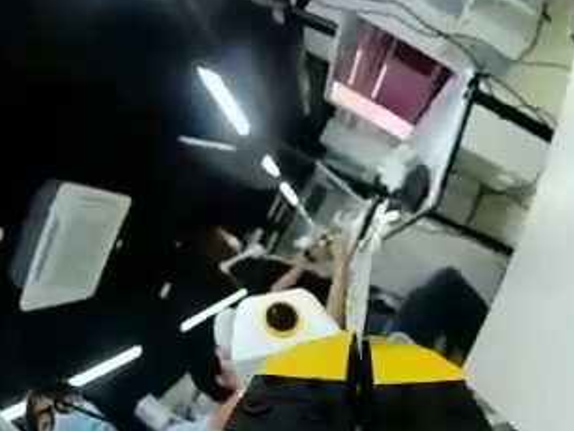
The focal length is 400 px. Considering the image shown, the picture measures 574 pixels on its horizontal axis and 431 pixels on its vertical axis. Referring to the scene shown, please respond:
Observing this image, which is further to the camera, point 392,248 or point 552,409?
point 392,248

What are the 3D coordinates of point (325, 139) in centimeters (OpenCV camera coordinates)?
(51.0, -101.2, 521.8)

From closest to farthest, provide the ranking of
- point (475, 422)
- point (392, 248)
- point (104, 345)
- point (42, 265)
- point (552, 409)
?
point (475, 422) → point (552, 409) → point (392, 248) → point (42, 265) → point (104, 345)

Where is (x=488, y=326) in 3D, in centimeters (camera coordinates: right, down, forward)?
(23.6, 14.4, 42.5)

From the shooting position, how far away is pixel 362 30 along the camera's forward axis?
0.616 meters

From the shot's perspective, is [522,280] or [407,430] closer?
[407,430]

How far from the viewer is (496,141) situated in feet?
5.778

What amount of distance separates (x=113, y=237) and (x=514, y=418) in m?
2.937

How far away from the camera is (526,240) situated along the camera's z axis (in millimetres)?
423

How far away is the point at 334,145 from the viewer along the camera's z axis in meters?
5.156

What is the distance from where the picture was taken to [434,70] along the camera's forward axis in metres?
0.598

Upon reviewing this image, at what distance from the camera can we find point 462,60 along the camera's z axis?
571mm

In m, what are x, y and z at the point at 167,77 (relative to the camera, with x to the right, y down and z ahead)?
(-0.991, -1.067, 2.967)

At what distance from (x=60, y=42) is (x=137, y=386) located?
4447mm

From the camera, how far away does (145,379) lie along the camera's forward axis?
4.882 m

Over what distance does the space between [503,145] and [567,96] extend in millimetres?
1495

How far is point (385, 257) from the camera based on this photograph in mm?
1719

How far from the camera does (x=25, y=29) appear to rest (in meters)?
1.631

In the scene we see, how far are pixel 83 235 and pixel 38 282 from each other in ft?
1.517

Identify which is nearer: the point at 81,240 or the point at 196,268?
the point at 81,240

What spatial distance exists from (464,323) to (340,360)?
146.8 centimetres

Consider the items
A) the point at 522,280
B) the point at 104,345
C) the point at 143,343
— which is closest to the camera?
the point at 522,280

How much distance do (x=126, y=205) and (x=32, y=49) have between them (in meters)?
1.316
